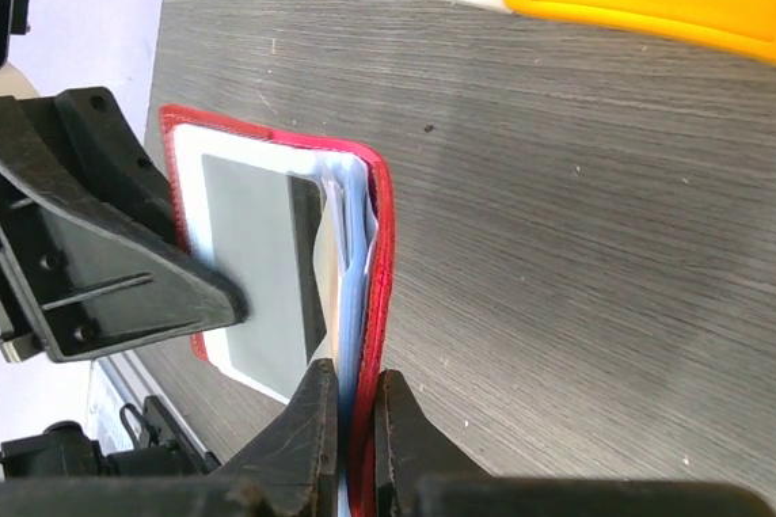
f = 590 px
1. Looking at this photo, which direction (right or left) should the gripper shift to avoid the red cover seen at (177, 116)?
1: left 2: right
2
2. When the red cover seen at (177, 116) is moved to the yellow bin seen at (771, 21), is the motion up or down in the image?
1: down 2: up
2
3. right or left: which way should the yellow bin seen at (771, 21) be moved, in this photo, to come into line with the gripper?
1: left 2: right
1
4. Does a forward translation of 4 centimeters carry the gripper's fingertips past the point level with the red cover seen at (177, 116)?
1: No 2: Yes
1
